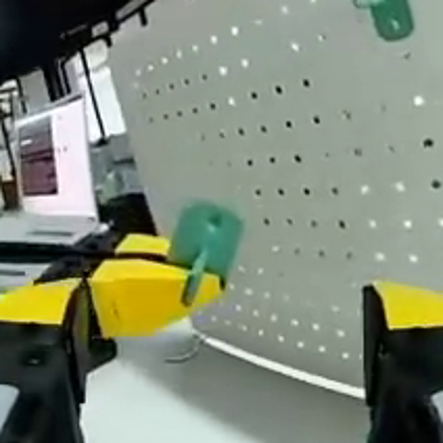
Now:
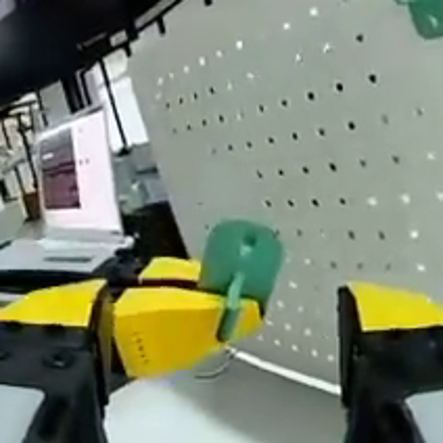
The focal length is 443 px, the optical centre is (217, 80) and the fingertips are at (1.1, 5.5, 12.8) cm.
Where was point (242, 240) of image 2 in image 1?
[208, 221]
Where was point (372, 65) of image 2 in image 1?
[336, 64]
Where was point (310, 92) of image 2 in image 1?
[278, 87]
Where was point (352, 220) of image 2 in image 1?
[316, 210]
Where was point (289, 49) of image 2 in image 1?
[260, 45]
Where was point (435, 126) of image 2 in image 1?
[398, 122]
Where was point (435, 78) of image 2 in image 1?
[397, 77]
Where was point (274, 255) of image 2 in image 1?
[234, 234]
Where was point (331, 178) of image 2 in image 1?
[296, 169]
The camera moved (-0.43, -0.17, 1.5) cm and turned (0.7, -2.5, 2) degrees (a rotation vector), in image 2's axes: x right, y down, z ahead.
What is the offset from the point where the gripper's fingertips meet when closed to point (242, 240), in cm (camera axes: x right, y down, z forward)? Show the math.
Same point in image 1: (208, 221)
Lens distortion: too large to triangulate
Depth by eye ≈ 13.8 cm
Right of the camera ≈ 0.8 cm
Down from the camera ≈ 5.2 cm
From the fingertips = (right, down, depth) − fingertips = (0.8, 5.2, 13.8) − (1.1, 5.5, 12.8) = (-0.3, -0.3, 1.0) cm
Would the fingertips close on that exact spot? maybe
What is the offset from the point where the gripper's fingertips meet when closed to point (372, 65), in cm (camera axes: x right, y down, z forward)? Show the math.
Same point in image 1: (336, 64)
Lens distortion: too large to triangulate
Depth by eye ≈ 25.3 cm
Right of the camera ≈ 9.3 cm
Down from the camera ≈ -0.9 cm
From the fingertips = (right, down, depth) − fingertips = (9.3, -0.9, 25.3) − (1.1, 5.5, 12.8) = (8.2, -6.4, 12.5) cm
Would the fingertips close on that exact spot? no
